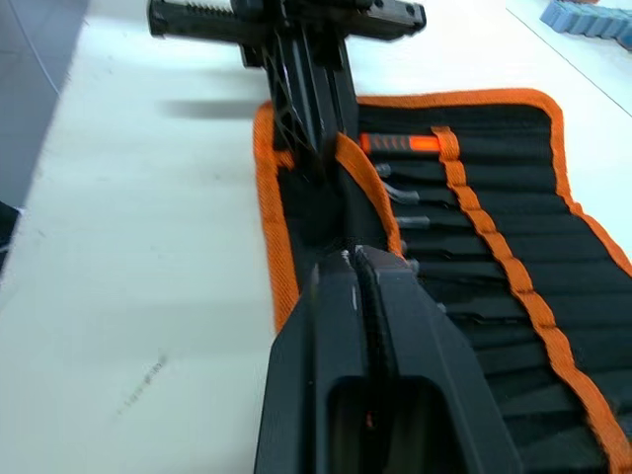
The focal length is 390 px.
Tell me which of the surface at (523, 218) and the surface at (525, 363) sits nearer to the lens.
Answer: The surface at (525, 363).
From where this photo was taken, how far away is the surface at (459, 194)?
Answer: 18.1 cm.
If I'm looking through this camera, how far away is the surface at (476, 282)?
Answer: 14.8 cm.
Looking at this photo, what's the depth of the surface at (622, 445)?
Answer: 11.5 cm.
